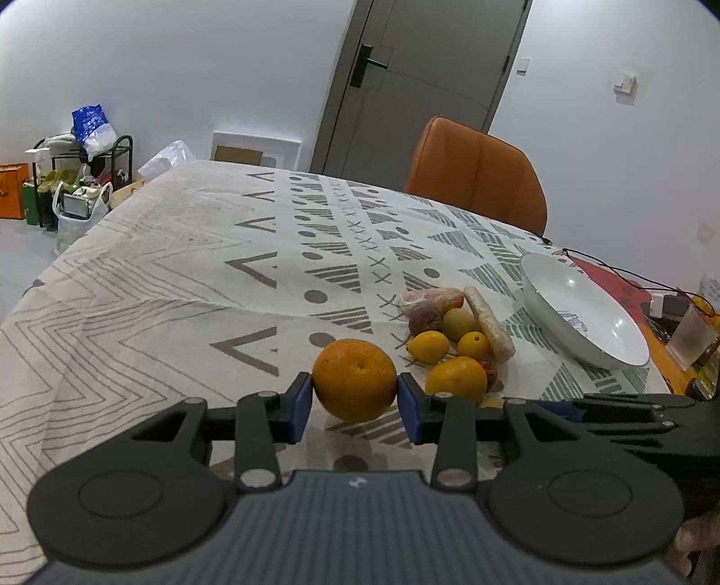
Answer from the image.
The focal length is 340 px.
> Given point <207, 106> and point <544, 209>, return the one closer to the camera. Answer in JSON.
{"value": "point <544, 209>"}
> Camera-to-point <282, 166> range, in cm? Answer in JSON.
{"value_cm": 155.5}
> Not the pixel distance, the real one: how far is point <330, 145> from point <544, 209>, in cm? Answer in JSON.
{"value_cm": 111.1}
> is point <147, 515> nearer to camera compared to point <330, 145>
Answer in JSON.
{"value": true}
> the depth at point <195, 53>, in cm? Answer in JSON.
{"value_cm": 113.3}
